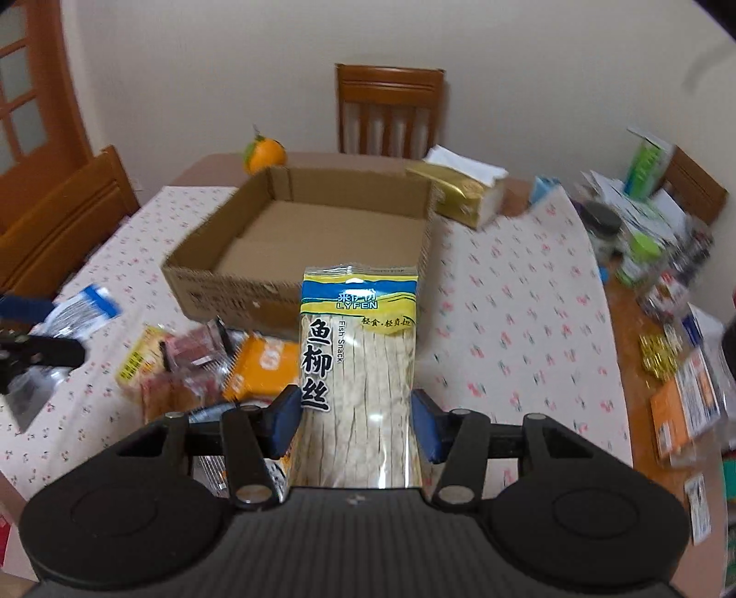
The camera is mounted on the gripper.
Now find how far the point at (398, 148) is from the white floral cloth at (506, 322). (Unit: inches)
roughly 41.3 inches
Now find how far the gold tissue pack at (465, 191) is from the leaf at (250, 154). (Unit: inches)
roughly 14.8 inches
Now find how far the point at (232, 179) is from the wooden tabletop at (630, 368). (Unit: inches)
roughly 28.4 inches
